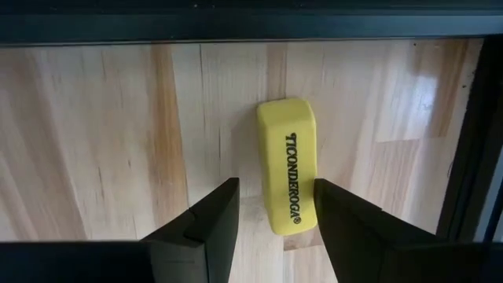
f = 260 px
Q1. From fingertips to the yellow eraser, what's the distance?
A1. Approximately 1.0 centimeters.

